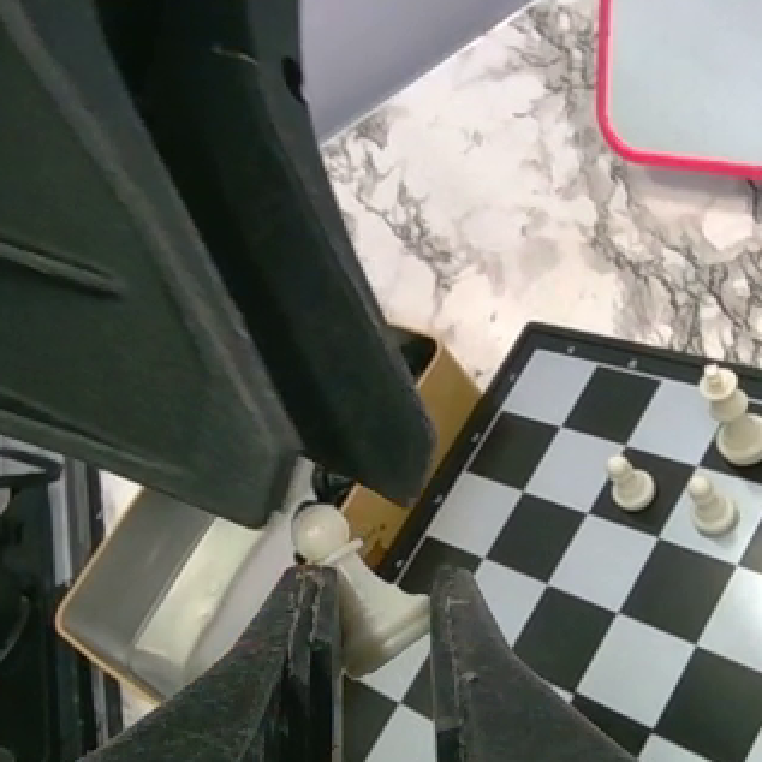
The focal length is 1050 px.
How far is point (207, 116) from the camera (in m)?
0.18
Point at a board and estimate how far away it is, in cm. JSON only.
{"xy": [755, 676], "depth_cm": 33.6}
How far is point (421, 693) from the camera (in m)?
0.39
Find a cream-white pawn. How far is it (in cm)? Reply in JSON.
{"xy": [381, 611], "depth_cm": 15.4}
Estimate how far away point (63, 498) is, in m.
0.59
